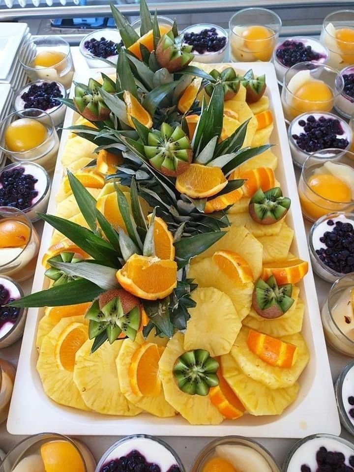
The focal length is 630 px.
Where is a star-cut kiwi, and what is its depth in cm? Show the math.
Location: (196, 372)
Opposite edges: (194, 349), (197, 394)
Apparent span = √((197 − 194)² + (394 − 349)²) = 45 px
Physical span ≈ 4.7 cm
Distance from the camera = focal length × physical span ÷ apparent span = 630 × 4.7 ÷ 45 = 65.8 cm
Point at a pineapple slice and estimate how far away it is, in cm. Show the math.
Location: (179, 398)
Opposite edges: (164, 349), (203, 423)
Apparent span = √((203 − 164)² + (423 − 349)²) = 84 px
Physical span ≈ 8.7 cm
Distance from the camera = focal length × physical span ÷ apparent span = 630 × 8.7 ÷ 84 = 65.2 cm
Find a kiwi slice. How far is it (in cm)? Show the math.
Location: (168, 150)
Opposite edges: (161, 126), (178, 174)
Apparent span = √((178 − 161)² + (174 − 126)²) = 51 px
Physical span ≈ 5.1 cm
Distance from the camera = focal length × physical span ÷ apparent span = 630 × 5.1 ÷ 51 = 63.0 cm
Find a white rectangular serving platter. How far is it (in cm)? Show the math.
Location: (284, 425)
Opposite edges: (10, 431), (308, 254)
Apparent span = √((308 − 10)² + (431 − 254)²) = 347 px
Physical span ≈ 37.3 cm
Distance from the camera = focal length × physical span ÷ apparent span = 630 × 37.3 ÷ 347 = 67.7 cm
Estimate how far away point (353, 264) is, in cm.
74.4
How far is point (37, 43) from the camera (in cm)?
102.8
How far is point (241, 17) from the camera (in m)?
0.996
